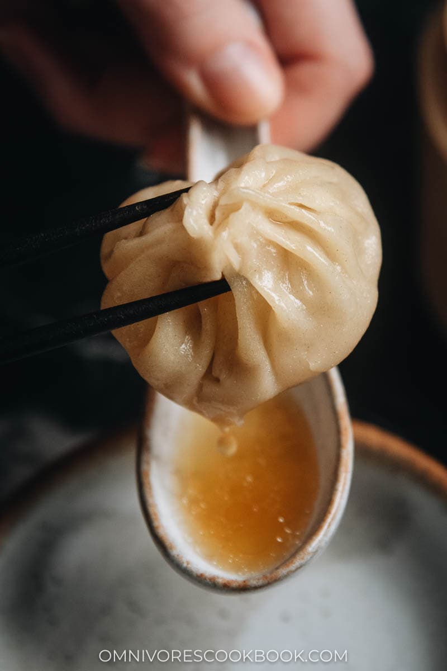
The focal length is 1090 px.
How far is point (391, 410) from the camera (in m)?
0.30
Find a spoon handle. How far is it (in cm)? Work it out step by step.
Location: (218, 144)
Opposite edges: (186, 157), (268, 126)
Size in pixels = sqrt((268 - 186)^2 + (157 - 126)^2) = 88 px
Actual size: about 2.0 cm
Depth = focal length * actual size / size in pixels = 1090 * 2.0 / 88 = 24.8 cm
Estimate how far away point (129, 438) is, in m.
0.26
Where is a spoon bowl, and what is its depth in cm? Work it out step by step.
Location: (165, 495)
Opposite edges: (144, 515), (352, 447)
Size in pixels = sqrt((352 - 144)^2 + (515 - 447)^2) = 219 px
Actual size: about 4.4 cm
Depth = focal length * actual size / size in pixels = 1090 * 4.4 / 219 = 21.9 cm
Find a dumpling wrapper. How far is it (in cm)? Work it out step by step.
Location: (266, 269)
Opposite edges: (135, 366), (362, 193)
Size in pixels = sqrt((362 - 135)^2 + (366 - 193)^2) = 285 px
Actual size: about 5.2 cm
Depth = focal length * actual size / size in pixels = 1090 * 5.2 / 285 = 19.9 cm
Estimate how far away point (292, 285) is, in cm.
19.7
